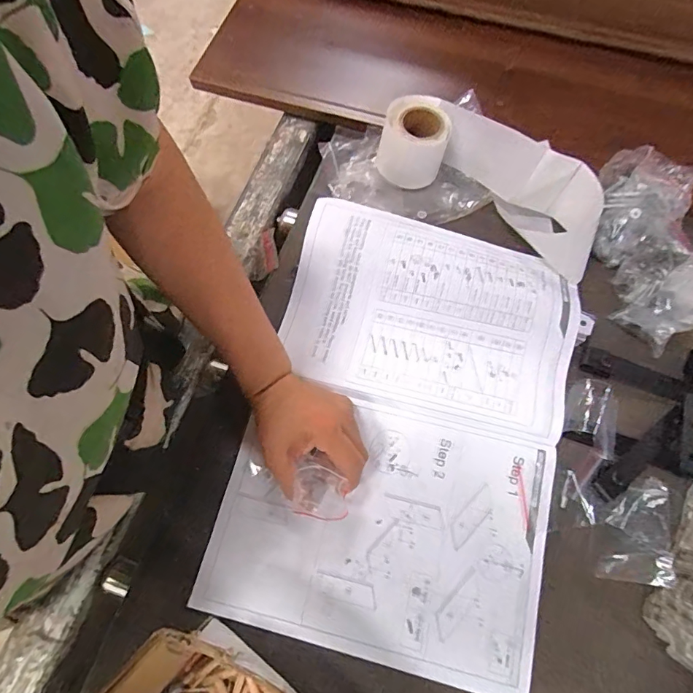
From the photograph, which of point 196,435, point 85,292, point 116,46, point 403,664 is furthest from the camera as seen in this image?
point 196,435

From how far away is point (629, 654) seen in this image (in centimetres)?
34.5

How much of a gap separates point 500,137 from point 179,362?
410mm

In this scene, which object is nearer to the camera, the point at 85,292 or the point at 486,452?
the point at 85,292

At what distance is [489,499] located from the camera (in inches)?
15.27

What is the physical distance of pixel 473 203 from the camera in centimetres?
50.1

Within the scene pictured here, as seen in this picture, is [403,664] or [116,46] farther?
[403,664]

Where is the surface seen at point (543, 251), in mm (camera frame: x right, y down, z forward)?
(211, -101, 473)

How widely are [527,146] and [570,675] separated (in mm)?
490

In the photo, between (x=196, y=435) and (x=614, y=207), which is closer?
(x=196, y=435)

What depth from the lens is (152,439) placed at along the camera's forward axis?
1.087ft

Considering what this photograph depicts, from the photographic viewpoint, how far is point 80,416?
8.46 inches

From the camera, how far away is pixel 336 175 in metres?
0.518

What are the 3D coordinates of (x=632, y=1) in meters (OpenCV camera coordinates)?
(0.402, -0.485, 0.637)

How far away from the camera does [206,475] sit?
40.1cm

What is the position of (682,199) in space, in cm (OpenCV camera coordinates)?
(35.2, -15.4, 46.4)

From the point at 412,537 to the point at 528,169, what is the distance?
392 mm

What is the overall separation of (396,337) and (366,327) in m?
0.032

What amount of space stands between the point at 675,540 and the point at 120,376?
44.2cm

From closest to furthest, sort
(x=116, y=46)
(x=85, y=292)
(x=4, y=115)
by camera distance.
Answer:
(x=4, y=115), (x=85, y=292), (x=116, y=46)

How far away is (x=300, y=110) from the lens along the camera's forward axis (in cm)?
55.4

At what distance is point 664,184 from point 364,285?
1.110 ft

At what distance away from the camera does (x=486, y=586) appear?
0.363m
